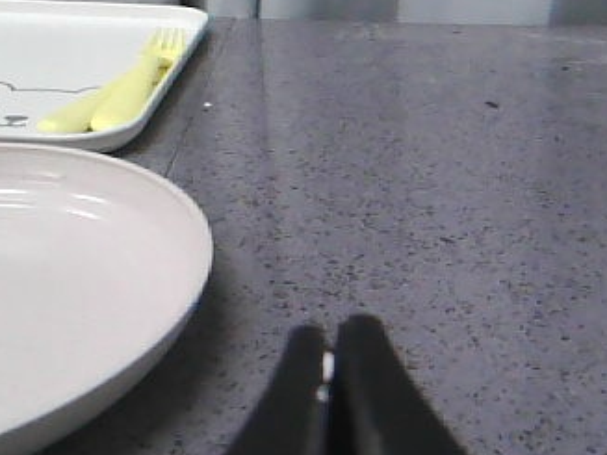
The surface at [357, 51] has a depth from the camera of 62.8 cm.
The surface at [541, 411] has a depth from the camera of 27.9 cm.
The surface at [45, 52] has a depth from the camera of 58.9 cm.
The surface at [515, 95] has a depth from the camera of 54.3 cm.
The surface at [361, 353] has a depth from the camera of 10.3 cm.
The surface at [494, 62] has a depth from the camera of 60.8 cm.
